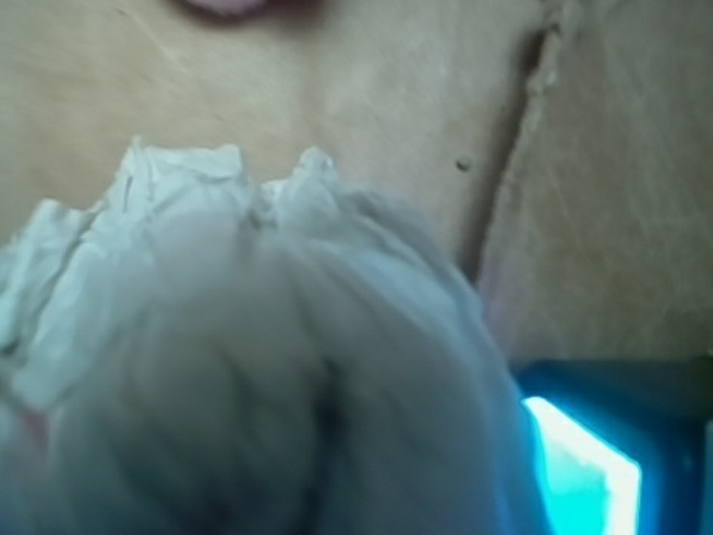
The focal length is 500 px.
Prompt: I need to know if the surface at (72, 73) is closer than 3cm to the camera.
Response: Nope

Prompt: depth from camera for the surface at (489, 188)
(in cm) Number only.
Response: 7.5

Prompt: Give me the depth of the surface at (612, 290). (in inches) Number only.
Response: 3.2

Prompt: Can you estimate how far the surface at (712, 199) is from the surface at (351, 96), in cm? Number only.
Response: 6.2

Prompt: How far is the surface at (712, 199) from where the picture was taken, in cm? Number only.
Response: 8.5

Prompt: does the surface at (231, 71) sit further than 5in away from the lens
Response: Nope

